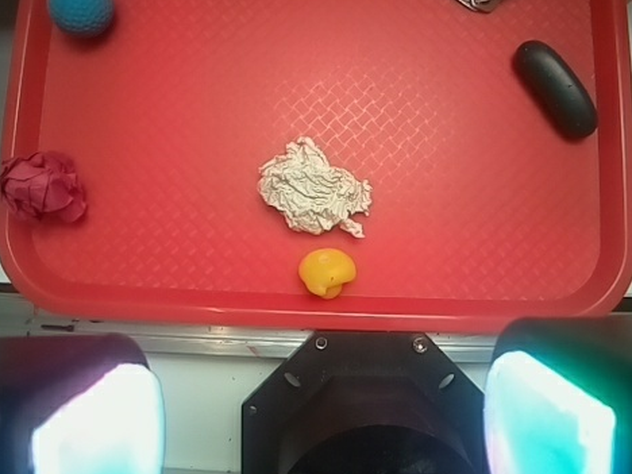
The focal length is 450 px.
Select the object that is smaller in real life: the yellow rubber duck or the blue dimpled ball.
The yellow rubber duck
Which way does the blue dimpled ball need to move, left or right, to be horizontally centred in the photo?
Right
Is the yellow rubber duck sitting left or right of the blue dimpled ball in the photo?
Right
